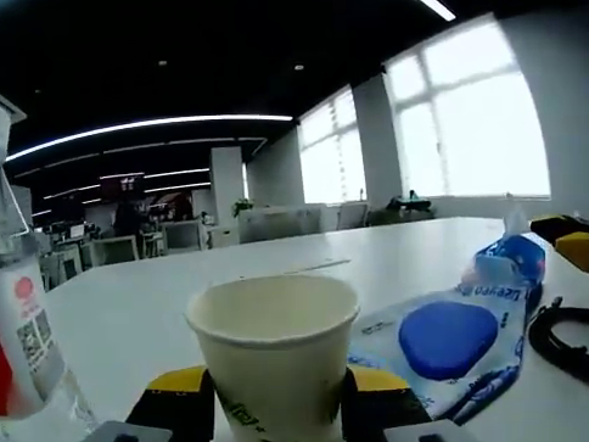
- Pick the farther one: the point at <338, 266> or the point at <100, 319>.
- The point at <338, 266> is further.
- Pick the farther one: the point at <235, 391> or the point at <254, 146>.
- The point at <254, 146> is further.
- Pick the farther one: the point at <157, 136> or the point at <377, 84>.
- The point at <157, 136> is further.
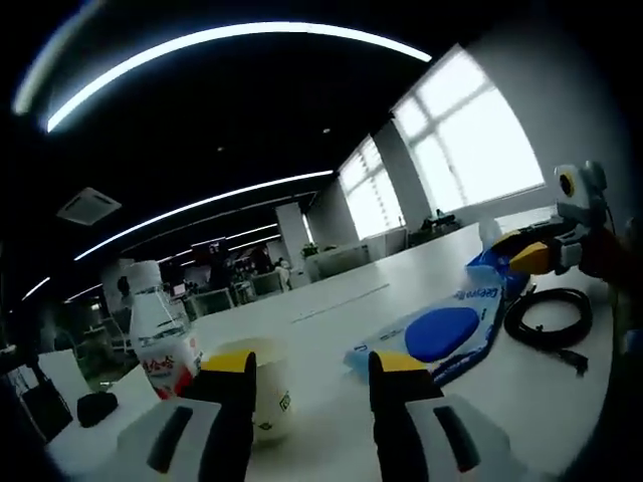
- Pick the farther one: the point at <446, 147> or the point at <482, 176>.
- The point at <446, 147> is further.
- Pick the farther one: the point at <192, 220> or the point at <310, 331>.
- The point at <192, 220> is further.
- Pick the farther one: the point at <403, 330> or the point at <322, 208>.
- The point at <322, 208> is further.
